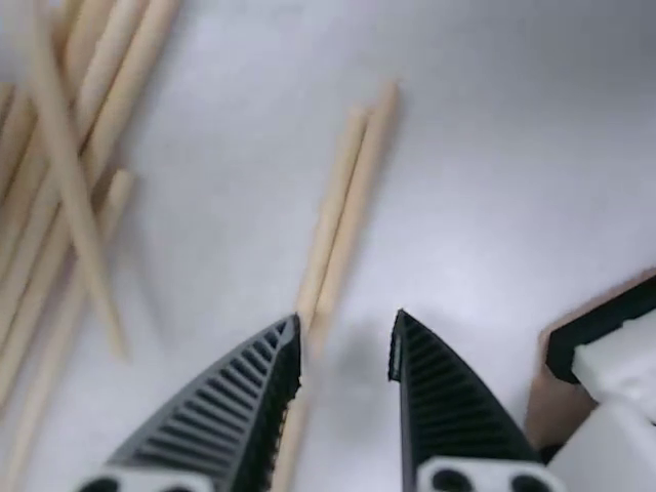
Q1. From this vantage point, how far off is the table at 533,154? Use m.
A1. roughly 0.132 meters

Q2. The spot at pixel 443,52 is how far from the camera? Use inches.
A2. roughly 4.8 inches

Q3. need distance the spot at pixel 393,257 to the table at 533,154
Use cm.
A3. roughly 5.0 centimeters

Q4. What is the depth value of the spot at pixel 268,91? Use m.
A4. roughly 0.124 meters

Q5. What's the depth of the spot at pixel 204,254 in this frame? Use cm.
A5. roughly 14.2 centimeters

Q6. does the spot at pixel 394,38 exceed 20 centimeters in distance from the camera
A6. no

